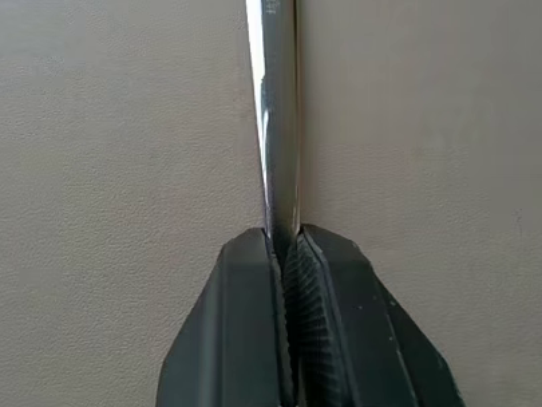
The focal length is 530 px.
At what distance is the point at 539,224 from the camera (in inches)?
4.31

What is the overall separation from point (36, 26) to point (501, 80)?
108mm

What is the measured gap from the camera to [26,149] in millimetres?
112

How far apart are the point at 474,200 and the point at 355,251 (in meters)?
0.04

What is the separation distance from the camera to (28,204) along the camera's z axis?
0.351 feet

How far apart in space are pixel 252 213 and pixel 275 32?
0.04 meters

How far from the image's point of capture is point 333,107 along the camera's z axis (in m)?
0.12

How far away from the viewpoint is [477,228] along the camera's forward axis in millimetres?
109

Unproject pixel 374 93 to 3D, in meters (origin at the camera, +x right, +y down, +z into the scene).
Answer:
(0.022, -0.024, 0.116)

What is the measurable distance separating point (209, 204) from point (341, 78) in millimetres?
40

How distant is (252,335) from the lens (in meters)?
0.06

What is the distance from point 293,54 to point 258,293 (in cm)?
6.5

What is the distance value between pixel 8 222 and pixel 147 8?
59mm

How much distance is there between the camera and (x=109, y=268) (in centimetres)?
10.2

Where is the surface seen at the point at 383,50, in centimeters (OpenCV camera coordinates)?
(2.5, -3.4, 12.0)

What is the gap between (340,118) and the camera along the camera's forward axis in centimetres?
11.4

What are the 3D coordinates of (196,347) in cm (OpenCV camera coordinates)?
(-0.9, 1.8, 6.5)

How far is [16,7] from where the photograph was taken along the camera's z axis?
0.13m
